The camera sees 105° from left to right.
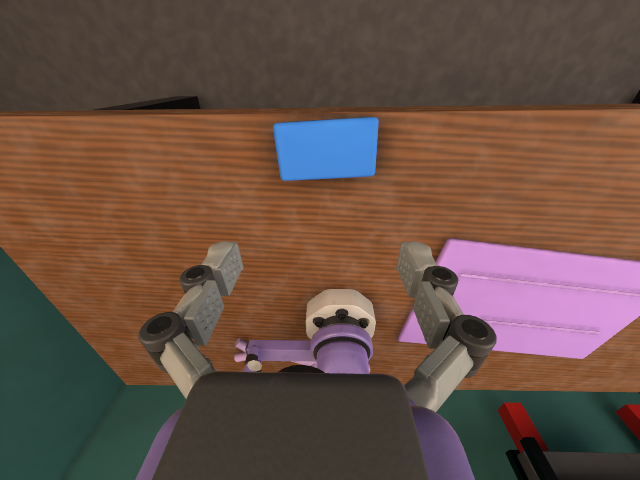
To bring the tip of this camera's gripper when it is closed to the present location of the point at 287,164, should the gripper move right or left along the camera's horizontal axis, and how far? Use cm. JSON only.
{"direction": "left", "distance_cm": 4.4}

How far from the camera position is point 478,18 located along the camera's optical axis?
825mm

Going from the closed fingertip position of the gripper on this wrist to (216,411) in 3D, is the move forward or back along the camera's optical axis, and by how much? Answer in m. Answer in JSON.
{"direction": "back", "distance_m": 0.098}

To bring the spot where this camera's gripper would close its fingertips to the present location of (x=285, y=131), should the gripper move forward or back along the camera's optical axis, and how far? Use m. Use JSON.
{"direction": "forward", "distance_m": 0.183}

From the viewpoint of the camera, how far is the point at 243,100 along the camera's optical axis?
97.4cm

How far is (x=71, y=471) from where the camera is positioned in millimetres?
1356

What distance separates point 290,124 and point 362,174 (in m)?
0.115

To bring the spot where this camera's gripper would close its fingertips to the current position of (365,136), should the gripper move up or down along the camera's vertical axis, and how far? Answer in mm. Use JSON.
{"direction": "up", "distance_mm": 139}

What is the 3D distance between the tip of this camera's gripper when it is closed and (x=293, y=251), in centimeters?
33.6

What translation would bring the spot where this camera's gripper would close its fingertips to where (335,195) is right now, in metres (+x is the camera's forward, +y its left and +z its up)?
(0.267, -0.025, 0.079)

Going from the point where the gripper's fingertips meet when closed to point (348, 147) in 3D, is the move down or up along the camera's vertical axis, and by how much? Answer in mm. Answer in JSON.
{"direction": "up", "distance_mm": 128}

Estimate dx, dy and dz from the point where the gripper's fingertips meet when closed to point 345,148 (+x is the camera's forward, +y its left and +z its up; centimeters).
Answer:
(19.3, -3.4, 12.7)

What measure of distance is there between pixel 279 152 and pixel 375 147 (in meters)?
0.126

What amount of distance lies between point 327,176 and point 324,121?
70 millimetres

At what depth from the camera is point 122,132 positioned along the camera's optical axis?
0.350 metres

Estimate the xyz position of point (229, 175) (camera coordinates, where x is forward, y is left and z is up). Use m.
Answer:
(0.382, 0.140, 0.100)

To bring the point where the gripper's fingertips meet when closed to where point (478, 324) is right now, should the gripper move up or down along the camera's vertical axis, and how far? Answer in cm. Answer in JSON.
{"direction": "down", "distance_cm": 2.0}

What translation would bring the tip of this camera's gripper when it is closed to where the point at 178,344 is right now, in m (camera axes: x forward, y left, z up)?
(-0.052, 0.044, -0.026)

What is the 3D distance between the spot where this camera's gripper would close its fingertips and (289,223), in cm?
30.4

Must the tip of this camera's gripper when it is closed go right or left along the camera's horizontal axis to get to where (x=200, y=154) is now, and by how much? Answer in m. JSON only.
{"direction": "left", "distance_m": 0.176}
